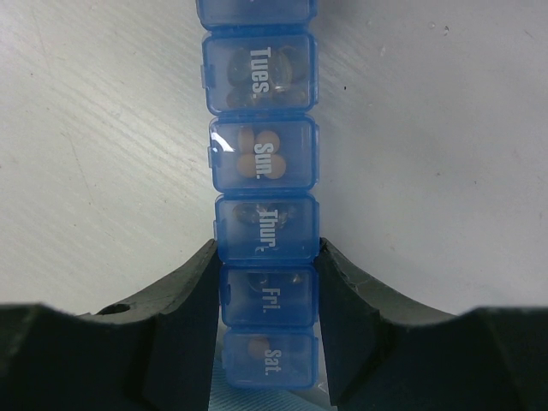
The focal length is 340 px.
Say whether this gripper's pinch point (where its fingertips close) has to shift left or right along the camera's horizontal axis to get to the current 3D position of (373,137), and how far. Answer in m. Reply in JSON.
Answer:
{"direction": "right", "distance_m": 0.044}

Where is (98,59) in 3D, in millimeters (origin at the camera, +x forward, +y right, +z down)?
(138, -73, -61)

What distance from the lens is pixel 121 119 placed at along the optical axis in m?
0.142

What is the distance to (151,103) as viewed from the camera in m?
0.141

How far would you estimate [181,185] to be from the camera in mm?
147

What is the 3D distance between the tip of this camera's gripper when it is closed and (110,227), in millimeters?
74

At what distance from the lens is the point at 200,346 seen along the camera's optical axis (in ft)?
0.324

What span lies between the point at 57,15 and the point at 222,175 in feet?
0.316

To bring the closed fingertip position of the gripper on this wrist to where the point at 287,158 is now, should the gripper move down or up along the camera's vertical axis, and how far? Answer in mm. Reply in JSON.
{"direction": "up", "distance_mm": 34}

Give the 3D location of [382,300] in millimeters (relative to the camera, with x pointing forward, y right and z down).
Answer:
(82, 27, 23)

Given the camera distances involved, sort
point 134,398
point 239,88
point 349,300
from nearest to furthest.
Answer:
point 134,398, point 349,300, point 239,88

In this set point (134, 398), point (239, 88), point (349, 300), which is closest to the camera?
point (134, 398)

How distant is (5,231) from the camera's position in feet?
0.508

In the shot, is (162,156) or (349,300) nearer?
(349,300)

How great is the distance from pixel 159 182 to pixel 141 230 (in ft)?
0.079

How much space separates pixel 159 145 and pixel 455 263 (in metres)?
0.141

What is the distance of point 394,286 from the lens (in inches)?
6.02

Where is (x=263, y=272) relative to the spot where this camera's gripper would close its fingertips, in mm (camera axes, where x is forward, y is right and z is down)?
(-21, -2, 9)

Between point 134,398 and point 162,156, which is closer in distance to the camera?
point 134,398

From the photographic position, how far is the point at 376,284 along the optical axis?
9.3cm

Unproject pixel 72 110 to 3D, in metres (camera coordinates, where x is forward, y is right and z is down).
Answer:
(0.142, -0.087, -0.042)

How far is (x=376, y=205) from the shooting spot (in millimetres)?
146

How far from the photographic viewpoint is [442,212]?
5.71 inches

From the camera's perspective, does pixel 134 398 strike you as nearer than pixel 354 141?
Yes

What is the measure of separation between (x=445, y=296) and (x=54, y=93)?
0.640 ft

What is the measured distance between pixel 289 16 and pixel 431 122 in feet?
0.233
